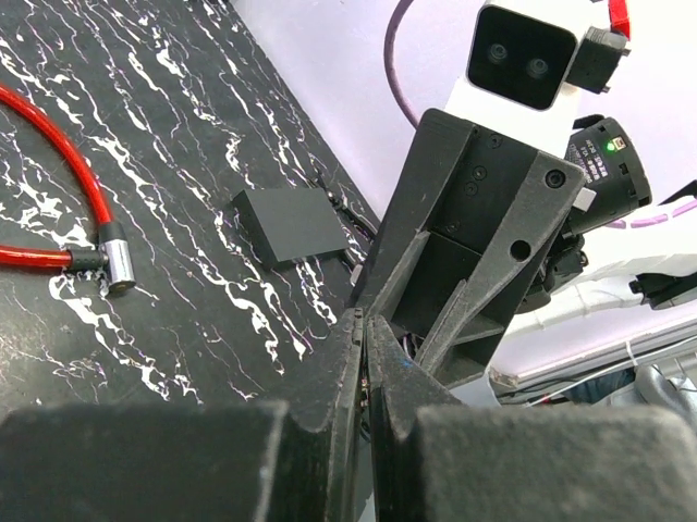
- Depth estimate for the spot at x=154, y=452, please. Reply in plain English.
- The depth is 3.2 centimetres.
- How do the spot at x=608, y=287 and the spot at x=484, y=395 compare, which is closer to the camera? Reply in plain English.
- the spot at x=608, y=287
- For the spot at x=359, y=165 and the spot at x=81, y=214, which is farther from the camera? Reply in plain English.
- I'd go with the spot at x=359, y=165.
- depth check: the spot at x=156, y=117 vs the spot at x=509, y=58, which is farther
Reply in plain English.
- The more distant is the spot at x=156, y=117.
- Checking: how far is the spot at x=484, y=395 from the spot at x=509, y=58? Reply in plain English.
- Best guess: 73.6 centimetres.
